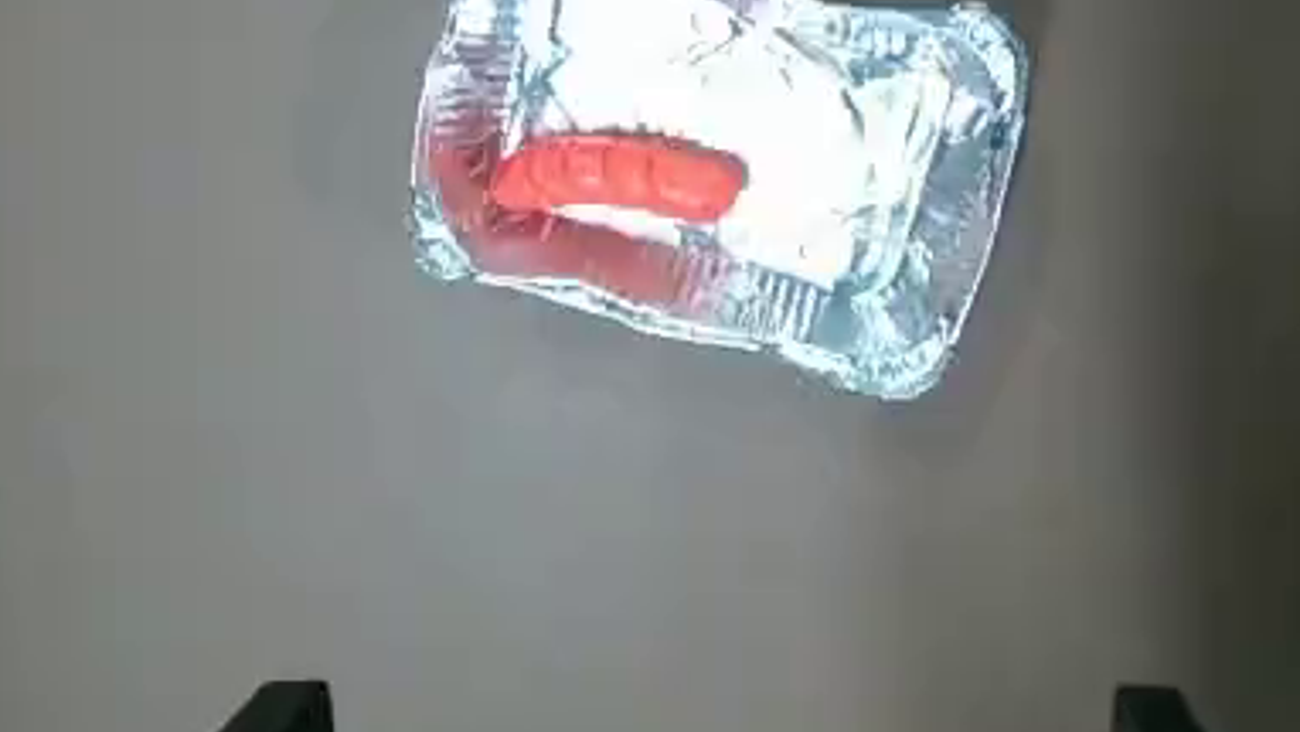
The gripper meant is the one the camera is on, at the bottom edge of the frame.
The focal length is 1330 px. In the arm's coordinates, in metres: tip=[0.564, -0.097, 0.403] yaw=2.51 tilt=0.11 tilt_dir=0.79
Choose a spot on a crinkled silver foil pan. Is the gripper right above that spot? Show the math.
Crinkled silver foil pan: at (866, 141)
Going straight down, the gripper lands at: (812, 182)
Gap right in the image ≈ 0.022 m
Gap up in the image ≈ 0.017 m
Image right, in the arm's axes = (cos(yaw), sin(yaw)) = (cos(2.51), sin(2.51)) = (-0.807, 0.590)
Image up, in the arm's axes = (-sin(yaw), cos(yaw)) = (-0.590, -0.807)
Move = gap right × image right + gap up × image up = 0.022 × (-0.807, 0.590) + 0.017 × (-0.590, -0.807) = (-0.028, -0.001) m
New position = tip + move = (0.564, -0.097) + (-0.028, -0.001) = (0.536, -0.098) m
Distance to move = √((-0.028)² + (-0.001)²) = 0.028 m
Lined up (within 0.02 m)? 0.028 ≥ 0.02, so no
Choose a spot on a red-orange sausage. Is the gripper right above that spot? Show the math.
Red-orange sausage: at (587, 178)
Going straight down, the gripper lands at: (812, 182)
Gap right in the image ≈ -0.090 m
Gap up in the image ≈ 0.003 m
Image right, in the arm's axes = (cos(yaw), sin(yaw)) = (cos(2.51), sin(2.51)) = (-0.807, 0.590)
Image up, in the arm's axes = (-sin(yaw), cos(yaw)) = (-0.590, -0.807)
Move = gap right × image right + gap up × image up = -0.090 × (-0.807, 0.590) + 0.003 × (-0.590, -0.807) = (0.071, -0.056) m
New position = tip + move = (0.564, -0.097) + (0.071, -0.056) = (0.635, -0.153) m
Distance to move = √(0.071² + (-0.056)²) = 0.090 m
Lined up (within 0.02 m)? 0.090 ≥ 0.02, so no
